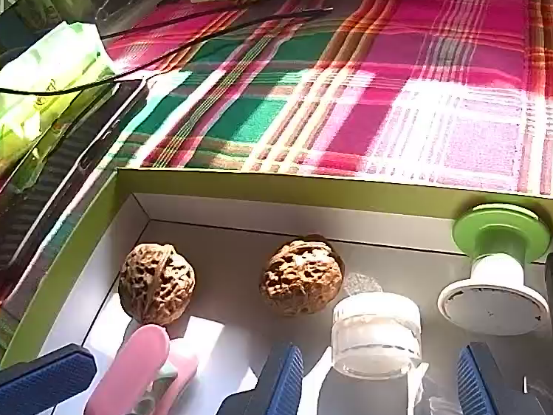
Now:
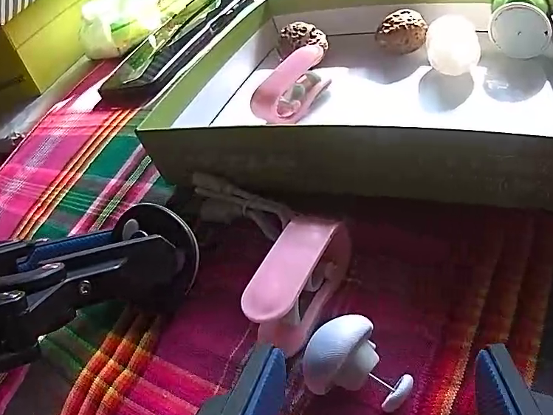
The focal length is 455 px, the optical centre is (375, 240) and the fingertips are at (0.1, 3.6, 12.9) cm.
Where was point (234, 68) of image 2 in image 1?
[79, 302]
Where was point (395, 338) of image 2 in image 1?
out of view
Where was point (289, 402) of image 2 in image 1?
out of view
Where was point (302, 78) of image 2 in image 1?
[149, 387]
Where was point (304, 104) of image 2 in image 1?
out of view
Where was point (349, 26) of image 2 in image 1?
[238, 221]
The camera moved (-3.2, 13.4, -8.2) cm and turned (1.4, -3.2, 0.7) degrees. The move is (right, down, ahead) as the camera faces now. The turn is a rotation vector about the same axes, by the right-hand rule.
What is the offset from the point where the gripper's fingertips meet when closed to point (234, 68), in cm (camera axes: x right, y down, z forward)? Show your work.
Same point in image 1: (79, 302)
Lens distortion: too large to triangulate
Estimated depth ≈ 24.6 cm
Right of the camera ≈ -8.3 cm
Down from the camera ≈ -10.2 cm
Offset = (right, down, depth) − fingertips = (-8.3, -10.2, 24.6) − (0.1, 3.6, 12.9) = (-8.4, -13.8, 11.7) cm
Between the fingers? no
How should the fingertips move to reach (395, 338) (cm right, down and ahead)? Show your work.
Same point in image 1: out of view, so can't triangulate
Estimated depth ≈ 14.2 cm
Right of the camera = (x − centre x) × depth ÷ focal length = (395 − 375) × 14.2 ÷ 455 = 0.6 cm
Down from the camera = (y − centre y) × depth ÷ focal length = (338 − 240) × 14.2 ÷ 455 = 3.1 cm
Offset = (right, down, depth) − fingertips = (0.6, 3.1, 14.2) − (0.1, 3.6, 12.9) = (0.5, -0.5, 1.3) cm
Between the fingers? maybe
